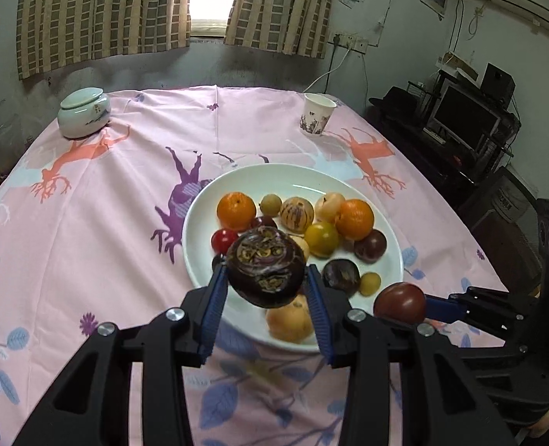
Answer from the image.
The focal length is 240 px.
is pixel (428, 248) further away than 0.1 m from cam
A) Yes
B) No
A) Yes
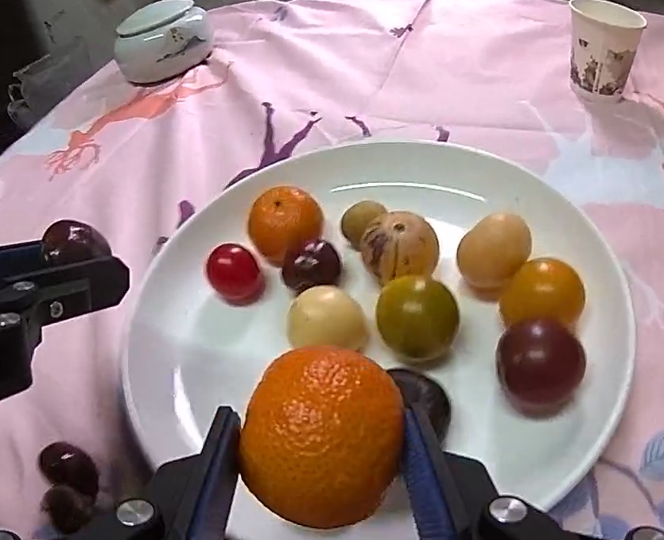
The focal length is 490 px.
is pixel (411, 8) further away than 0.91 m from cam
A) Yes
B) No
B) No
